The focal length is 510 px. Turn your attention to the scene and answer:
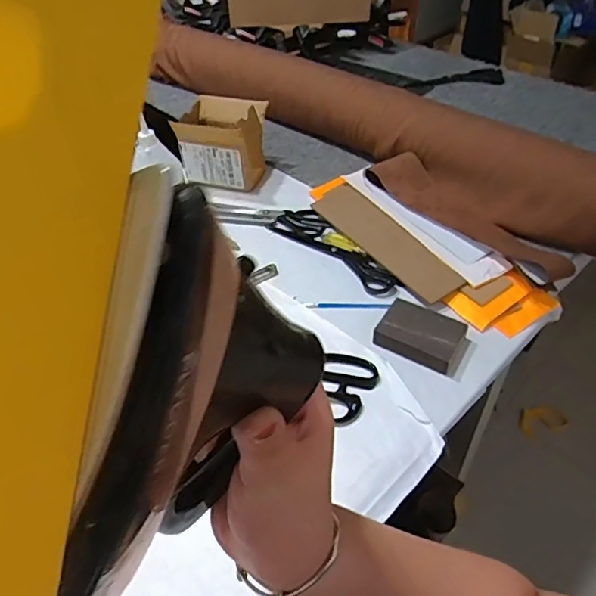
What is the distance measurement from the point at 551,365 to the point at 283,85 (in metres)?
1.055

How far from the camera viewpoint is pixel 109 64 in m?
0.127

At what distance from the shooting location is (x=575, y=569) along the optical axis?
3.908 ft

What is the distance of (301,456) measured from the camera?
0.255 metres

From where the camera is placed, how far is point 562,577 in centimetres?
118.7

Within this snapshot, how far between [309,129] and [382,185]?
0.869 ft

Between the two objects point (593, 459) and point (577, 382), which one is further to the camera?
point (577, 382)

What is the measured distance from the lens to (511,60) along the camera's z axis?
201.2 cm

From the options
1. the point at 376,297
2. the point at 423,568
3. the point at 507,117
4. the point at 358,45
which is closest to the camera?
the point at 423,568

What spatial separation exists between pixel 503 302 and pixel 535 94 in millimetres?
703

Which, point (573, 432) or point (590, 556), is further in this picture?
point (573, 432)

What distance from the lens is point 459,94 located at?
1.122 metres

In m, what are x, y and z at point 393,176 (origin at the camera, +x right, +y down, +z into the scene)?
(0.153, -0.194, 0.820)

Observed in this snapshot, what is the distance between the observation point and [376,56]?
1338 millimetres

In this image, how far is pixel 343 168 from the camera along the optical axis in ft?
3.108

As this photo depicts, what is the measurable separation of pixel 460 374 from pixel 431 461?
121 millimetres

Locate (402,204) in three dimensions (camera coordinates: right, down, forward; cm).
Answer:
(16.2, -14.5, 79.5)

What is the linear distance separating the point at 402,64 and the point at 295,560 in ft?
4.228

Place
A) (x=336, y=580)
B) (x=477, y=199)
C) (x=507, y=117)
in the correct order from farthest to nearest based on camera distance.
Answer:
(x=507, y=117) > (x=477, y=199) > (x=336, y=580)

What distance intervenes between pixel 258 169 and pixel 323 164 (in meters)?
0.137

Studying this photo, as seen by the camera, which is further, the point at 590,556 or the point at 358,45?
the point at 358,45

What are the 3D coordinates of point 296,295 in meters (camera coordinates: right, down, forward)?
(-0.003, -0.004, 0.703)

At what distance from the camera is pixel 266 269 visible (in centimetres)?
74.7
